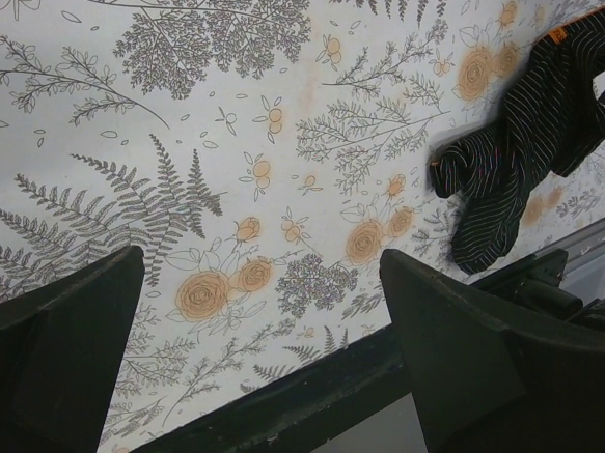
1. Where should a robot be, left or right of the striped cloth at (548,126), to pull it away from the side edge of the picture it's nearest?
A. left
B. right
A
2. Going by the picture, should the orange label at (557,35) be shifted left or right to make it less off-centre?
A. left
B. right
A
